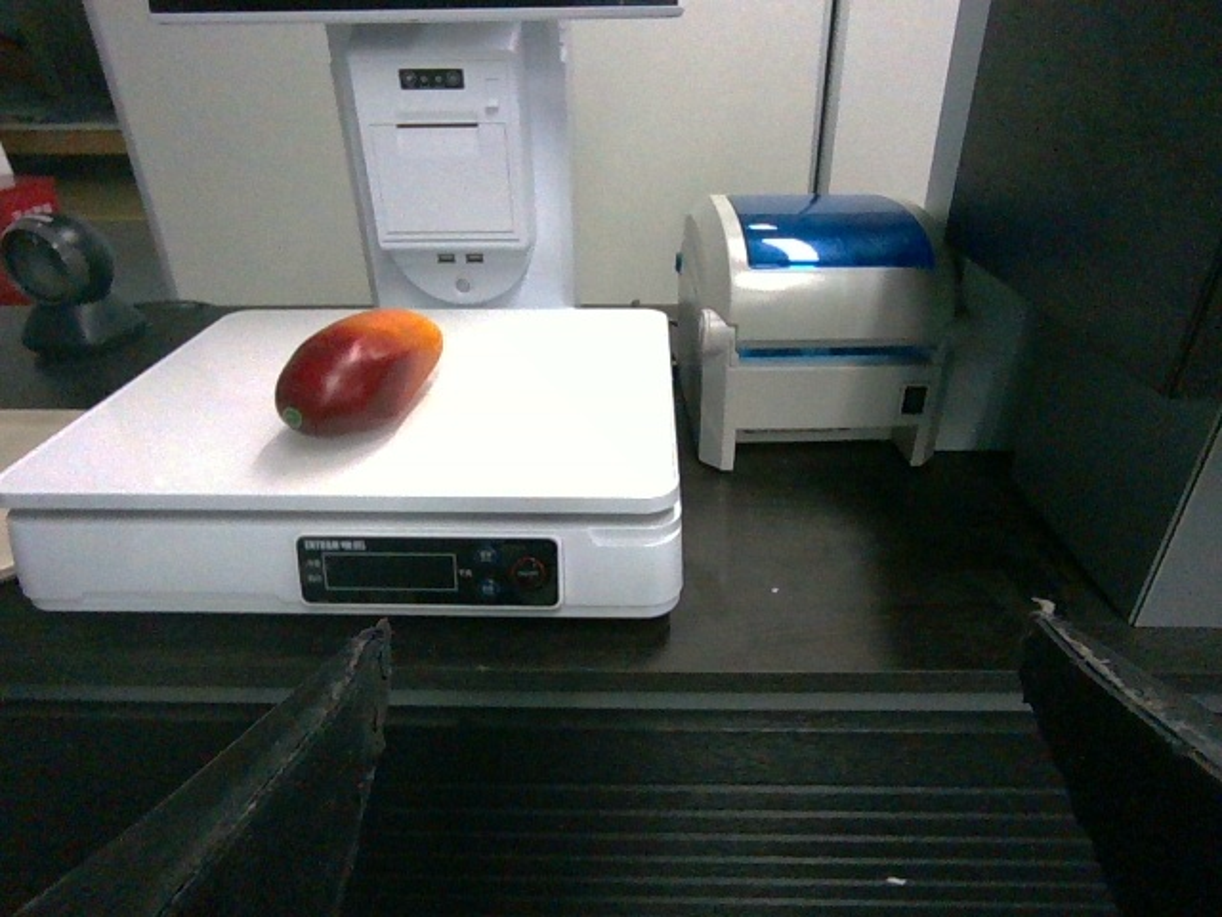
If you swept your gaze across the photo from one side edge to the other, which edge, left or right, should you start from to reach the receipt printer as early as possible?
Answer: right
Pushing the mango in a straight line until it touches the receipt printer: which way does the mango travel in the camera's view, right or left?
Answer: right
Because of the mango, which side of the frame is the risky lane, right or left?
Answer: left
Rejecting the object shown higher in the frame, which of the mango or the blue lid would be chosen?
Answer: the mango
